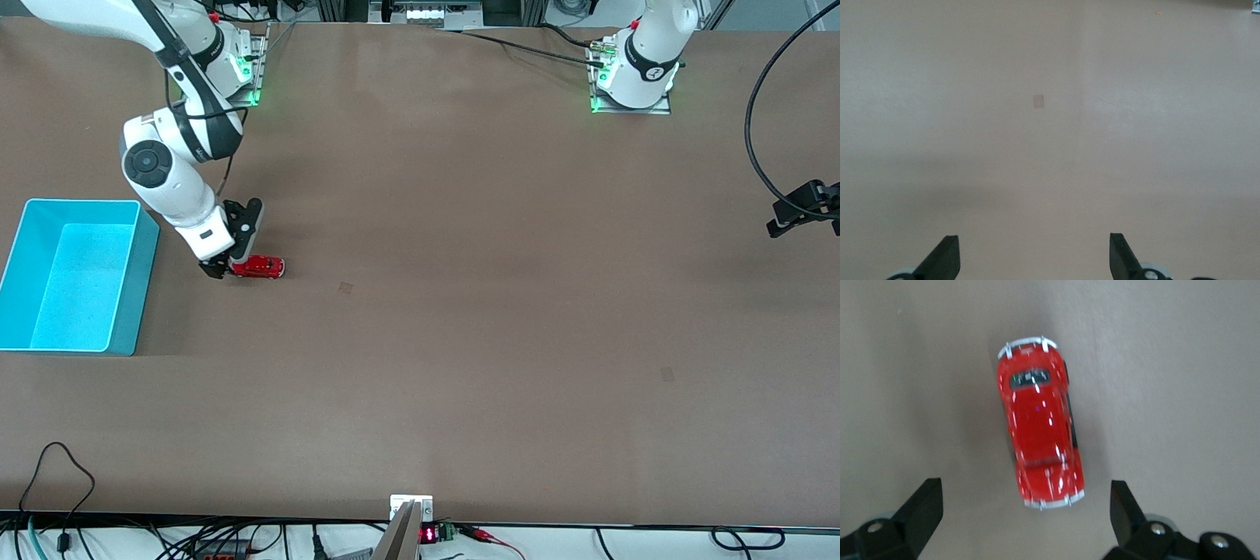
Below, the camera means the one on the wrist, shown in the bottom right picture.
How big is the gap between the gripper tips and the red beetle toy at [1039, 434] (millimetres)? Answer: 31 millimetres
